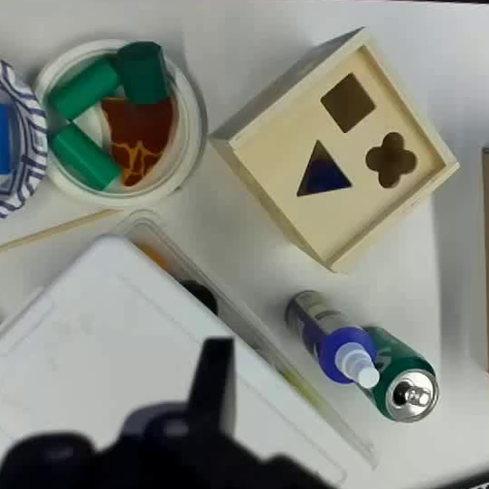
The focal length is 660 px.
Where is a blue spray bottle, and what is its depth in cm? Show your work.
Location: (341, 346)
Edges: (314, 356), (354, 325)
Size in the image = sqrt((354 - 314)^2 + (356 - 325)^2) = 51 px
True size ≈ 4.5 cm
Depth = focal length * true size / size in the image = 660 * 4.5 / 51 = 58.2 cm
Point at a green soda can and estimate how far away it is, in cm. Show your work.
Location: (405, 394)
Edges: (398, 421), (401, 341)
Size in the image = sqrt((401 - 398)^2 + (421 - 341)^2) = 80 px
True size ≈ 7.7 cm
Depth = focal length * true size / size in the image = 660 * 7.7 / 80 = 63.5 cm
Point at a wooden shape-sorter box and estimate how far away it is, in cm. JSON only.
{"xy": [337, 155], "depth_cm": 53.4}
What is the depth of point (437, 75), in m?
0.68
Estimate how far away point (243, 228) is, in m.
0.66
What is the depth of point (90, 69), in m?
0.58
